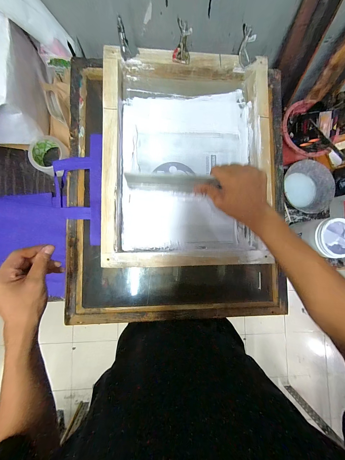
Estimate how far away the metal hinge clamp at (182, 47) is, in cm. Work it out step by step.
Edges: (185, 21), (180, 63)
Actual span ≈ 8.6 cm
Span in pixels = √((185 − 180)² + (63 − 21)²) = 42 px
Focal length ≈ 180 px
Distance = focal length × actual span ÷ span in pixels = 180 × 8.6 ÷ 42 = 36.9 cm
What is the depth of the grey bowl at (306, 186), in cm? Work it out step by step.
Edges: (309, 159), (309, 214)
Actual span ≈ 17.2 cm
Span in pixels = 214 − 159 = 55 px
Distance = focal length × actual span ÷ span in pixels = 180 × 17.2 ÷ 55 = 56.3 cm
